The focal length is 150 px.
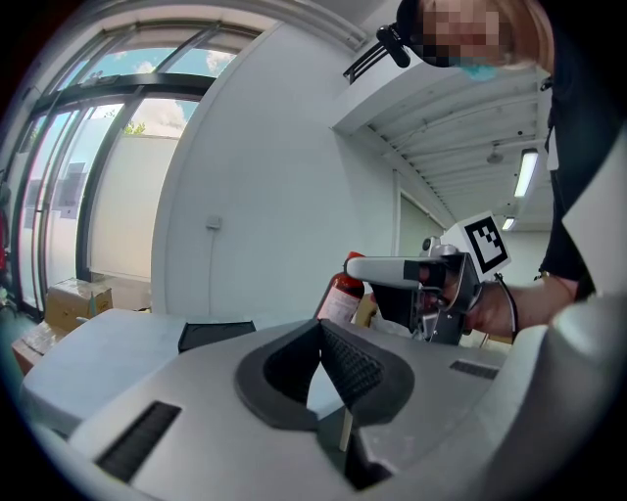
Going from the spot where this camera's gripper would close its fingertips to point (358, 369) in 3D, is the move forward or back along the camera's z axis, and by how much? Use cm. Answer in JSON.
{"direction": "back", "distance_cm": 4.5}

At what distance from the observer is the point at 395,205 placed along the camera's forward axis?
1831 millimetres

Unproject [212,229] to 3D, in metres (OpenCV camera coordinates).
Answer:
(-0.646, -0.124, 0.813)

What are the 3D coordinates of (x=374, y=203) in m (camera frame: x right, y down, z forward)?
(0.687, -0.535, 1.603)

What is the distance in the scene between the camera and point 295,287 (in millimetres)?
1123

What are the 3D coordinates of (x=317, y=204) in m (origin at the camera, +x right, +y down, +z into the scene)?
(0.022, -0.371, 1.207)

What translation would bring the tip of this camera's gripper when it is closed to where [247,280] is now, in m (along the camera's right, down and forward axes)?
(-0.466, 0.158, 0.825)

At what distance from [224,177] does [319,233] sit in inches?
32.31

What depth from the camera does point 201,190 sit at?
760mm

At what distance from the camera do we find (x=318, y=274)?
123.2 centimetres

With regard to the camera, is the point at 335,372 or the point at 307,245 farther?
the point at 307,245

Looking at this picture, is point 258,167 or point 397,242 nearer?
point 258,167

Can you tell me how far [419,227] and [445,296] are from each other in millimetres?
3221

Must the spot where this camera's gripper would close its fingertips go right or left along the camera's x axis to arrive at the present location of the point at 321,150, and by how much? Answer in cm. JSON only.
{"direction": "right", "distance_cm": 5.2}

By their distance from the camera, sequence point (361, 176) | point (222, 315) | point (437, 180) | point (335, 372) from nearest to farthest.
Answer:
point (335, 372)
point (222, 315)
point (361, 176)
point (437, 180)

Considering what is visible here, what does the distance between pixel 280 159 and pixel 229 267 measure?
0.869 meters

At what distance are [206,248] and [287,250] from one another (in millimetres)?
551

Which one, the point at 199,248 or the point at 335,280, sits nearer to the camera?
the point at 335,280

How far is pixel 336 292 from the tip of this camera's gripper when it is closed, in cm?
6.2

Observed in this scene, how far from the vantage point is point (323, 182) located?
123.1cm

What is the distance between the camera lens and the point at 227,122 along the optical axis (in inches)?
30.94

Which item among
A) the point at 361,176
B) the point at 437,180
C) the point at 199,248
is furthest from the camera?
the point at 437,180

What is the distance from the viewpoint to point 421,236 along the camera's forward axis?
2.687 meters

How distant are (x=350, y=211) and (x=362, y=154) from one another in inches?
30.43

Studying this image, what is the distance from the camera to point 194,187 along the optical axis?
0.735m

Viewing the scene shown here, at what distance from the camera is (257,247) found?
3.169ft

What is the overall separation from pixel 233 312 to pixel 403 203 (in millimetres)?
2737
